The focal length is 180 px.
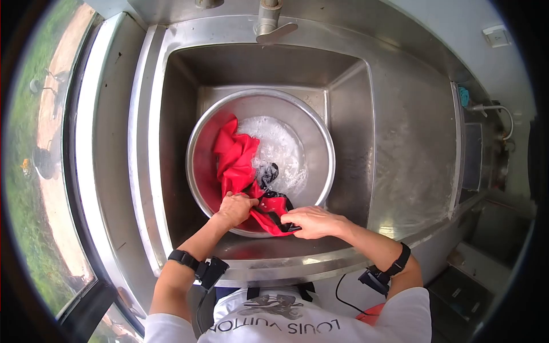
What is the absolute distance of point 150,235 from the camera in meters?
0.323

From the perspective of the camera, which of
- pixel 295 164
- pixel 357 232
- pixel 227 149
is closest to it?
pixel 357 232

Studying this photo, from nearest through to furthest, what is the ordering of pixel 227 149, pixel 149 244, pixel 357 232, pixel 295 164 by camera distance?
pixel 357 232
pixel 149 244
pixel 227 149
pixel 295 164

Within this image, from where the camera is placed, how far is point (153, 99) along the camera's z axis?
30.7 cm

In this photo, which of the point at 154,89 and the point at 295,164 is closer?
the point at 154,89

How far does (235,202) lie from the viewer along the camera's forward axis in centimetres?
40.8

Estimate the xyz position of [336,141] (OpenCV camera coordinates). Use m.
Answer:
(0.226, -0.073, 0.606)

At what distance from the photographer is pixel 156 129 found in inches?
12.44

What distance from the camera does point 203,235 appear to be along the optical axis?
11.98 inches

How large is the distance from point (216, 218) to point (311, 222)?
8.00 inches

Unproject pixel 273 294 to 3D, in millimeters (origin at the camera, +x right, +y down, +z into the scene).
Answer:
(-1, 301, 314)

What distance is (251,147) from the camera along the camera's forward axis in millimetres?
585

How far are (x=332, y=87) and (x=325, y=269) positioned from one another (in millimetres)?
594

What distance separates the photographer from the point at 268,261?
0.371 meters

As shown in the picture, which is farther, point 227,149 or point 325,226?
point 227,149

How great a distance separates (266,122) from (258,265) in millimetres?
443

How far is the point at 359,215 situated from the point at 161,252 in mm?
548

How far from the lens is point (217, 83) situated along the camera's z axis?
567mm

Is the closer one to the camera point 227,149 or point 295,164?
point 227,149

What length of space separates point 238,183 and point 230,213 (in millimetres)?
170

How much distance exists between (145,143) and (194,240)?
232 mm

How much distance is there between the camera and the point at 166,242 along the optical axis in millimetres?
338

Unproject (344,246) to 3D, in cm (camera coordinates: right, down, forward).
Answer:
(19.0, 22.7, 40.3)
